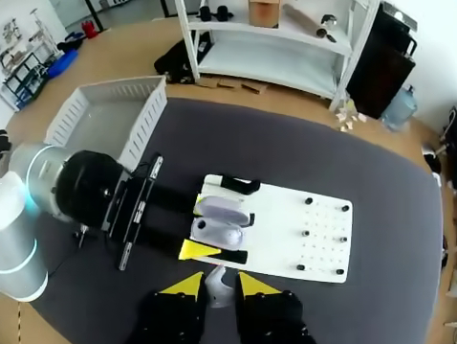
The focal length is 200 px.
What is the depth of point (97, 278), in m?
0.330
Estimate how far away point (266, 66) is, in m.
1.305
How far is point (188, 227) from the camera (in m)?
0.356
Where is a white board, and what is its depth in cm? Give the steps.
Location: (278, 246)
Opposite edges: (267, 273), (282, 187)
Span in pixels = √((282 - 267)² + (273 - 187)²) = 87 px
Real span ≈ 15.7 cm
Depth = focal length × real span / span in pixels = 200 × 15.7 / 87 = 36.1 cm
